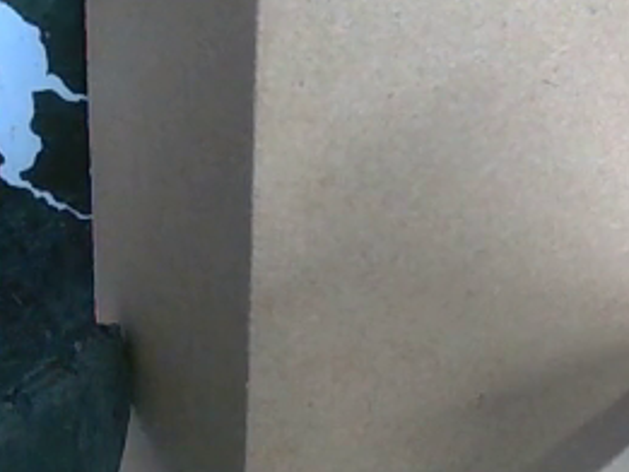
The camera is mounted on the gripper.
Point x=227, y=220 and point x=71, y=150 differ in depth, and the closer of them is point x=227, y=220.
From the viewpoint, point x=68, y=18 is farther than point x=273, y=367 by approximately 3.9 cm.
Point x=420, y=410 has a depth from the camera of 12.2 cm.
